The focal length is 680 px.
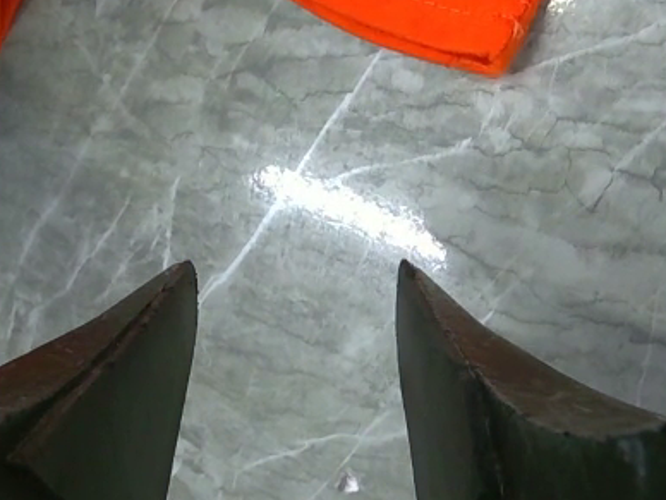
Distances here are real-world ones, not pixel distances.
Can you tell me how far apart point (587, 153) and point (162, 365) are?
0.12 metres

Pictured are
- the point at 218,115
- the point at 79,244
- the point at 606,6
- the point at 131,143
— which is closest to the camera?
the point at 606,6

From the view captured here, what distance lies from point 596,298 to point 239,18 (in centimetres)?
14.2

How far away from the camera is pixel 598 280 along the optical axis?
18.4 centimetres

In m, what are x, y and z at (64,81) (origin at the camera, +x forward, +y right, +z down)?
(0.265, -0.109, -0.068)

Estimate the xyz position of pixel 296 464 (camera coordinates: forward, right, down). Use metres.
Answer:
(0.241, -0.013, 0.075)

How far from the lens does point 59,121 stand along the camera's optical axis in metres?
0.27

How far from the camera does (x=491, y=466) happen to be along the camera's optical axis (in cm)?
6.8

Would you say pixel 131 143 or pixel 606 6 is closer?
pixel 606 6

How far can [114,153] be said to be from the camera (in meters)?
0.26

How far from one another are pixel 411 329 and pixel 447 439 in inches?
1.37

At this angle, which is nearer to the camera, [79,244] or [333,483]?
[333,483]

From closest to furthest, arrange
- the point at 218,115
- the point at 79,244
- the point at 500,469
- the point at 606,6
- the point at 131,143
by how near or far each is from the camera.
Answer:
the point at 500,469
the point at 606,6
the point at 218,115
the point at 131,143
the point at 79,244

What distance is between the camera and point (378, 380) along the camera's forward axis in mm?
220

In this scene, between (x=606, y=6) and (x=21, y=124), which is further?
(x=21, y=124)

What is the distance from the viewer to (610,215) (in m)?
0.18

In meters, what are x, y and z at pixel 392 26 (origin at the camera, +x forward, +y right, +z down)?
(0.192, 0.017, -0.065)

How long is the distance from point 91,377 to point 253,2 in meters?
0.17

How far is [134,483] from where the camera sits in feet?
0.34

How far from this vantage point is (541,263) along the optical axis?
190 millimetres

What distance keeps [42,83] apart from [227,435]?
0.16 metres

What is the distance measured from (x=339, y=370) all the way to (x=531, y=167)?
91 millimetres

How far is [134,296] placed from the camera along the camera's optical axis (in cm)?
12.3
